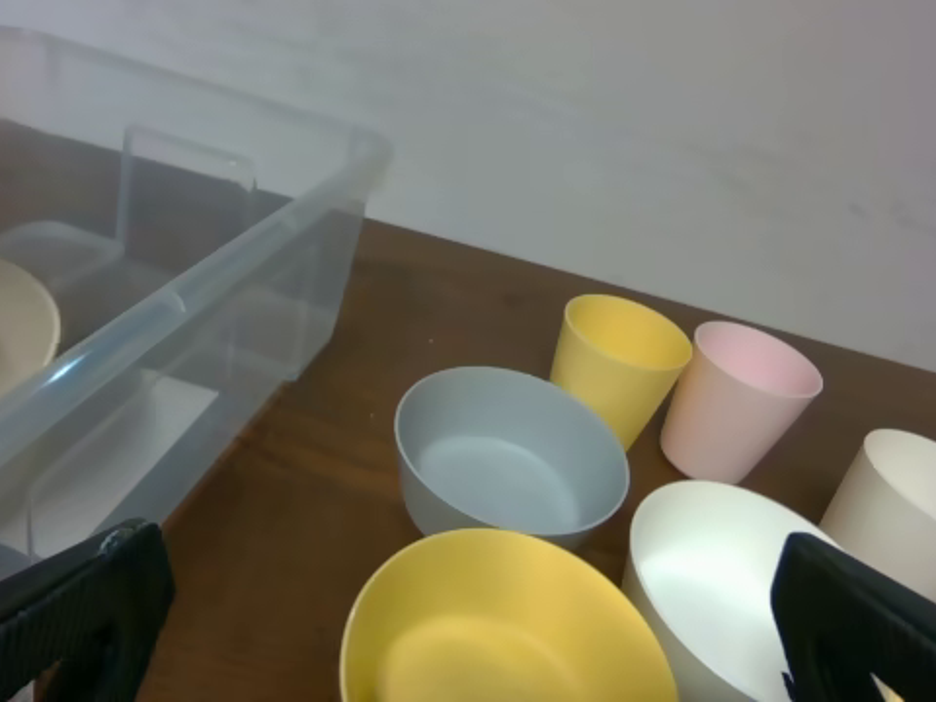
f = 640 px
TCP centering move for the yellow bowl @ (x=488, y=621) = Right by 1.0 cm, down by 14.7 cm.
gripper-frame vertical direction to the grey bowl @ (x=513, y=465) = Down.
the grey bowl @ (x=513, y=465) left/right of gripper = Right.
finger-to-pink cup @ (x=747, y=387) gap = 29.2 cm.
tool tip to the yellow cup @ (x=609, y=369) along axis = 23.3 cm.
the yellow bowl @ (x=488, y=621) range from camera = 27.0 cm.
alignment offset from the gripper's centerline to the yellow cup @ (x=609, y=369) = Right by 7.7 cm, down by 8.0 cm.
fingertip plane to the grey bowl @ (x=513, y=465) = 23.2 cm.
